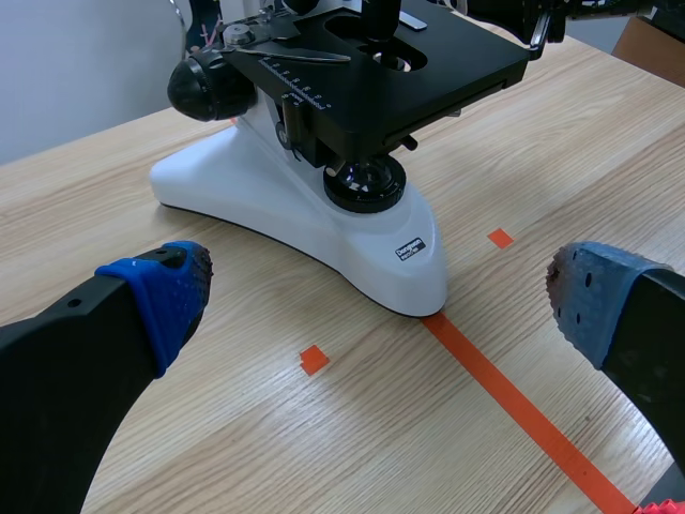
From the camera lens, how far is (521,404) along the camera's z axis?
30.5cm

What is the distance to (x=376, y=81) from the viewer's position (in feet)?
0.75

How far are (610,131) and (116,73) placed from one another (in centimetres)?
136.5

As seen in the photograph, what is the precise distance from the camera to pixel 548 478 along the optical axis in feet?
0.90

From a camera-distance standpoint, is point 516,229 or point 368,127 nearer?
point 368,127

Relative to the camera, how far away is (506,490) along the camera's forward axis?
270mm

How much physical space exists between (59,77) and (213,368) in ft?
4.07

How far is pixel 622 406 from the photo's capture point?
1.002ft

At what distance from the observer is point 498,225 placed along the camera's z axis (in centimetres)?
41.5

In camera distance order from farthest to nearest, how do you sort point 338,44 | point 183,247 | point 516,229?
1. point 516,229
2. point 338,44
3. point 183,247

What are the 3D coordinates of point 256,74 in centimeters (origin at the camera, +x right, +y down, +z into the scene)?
(-5.4, -11.5, 25.3)

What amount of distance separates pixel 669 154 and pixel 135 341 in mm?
605

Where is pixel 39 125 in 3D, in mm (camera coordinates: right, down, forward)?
(-850, -385, 1152)

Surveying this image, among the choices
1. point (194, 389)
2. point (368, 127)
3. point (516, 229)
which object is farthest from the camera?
point (516, 229)

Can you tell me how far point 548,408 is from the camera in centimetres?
30.3

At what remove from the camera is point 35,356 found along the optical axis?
0.06 m

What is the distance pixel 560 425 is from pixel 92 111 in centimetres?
145.9

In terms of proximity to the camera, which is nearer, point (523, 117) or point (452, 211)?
point (452, 211)

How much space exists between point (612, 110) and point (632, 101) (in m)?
0.04

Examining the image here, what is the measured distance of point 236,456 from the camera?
281 millimetres

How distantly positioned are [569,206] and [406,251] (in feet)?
0.74

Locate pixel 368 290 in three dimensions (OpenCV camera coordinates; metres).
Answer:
(0.018, 0.020, 0.332)
